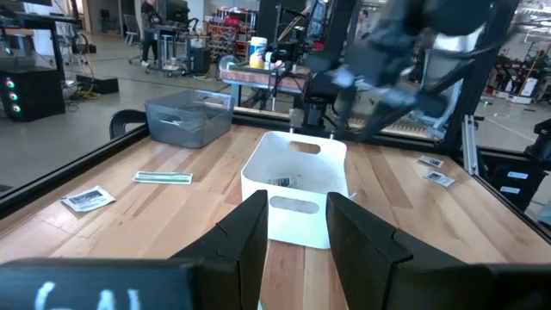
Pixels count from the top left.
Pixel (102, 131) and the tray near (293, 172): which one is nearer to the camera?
tray near (293, 172)

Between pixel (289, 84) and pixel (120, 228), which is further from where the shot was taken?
pixel (289, 84)

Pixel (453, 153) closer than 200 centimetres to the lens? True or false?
True

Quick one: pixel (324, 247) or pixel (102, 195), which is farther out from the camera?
pixel (102, 195)

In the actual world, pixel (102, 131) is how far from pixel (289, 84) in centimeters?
217.9

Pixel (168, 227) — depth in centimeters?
35.3

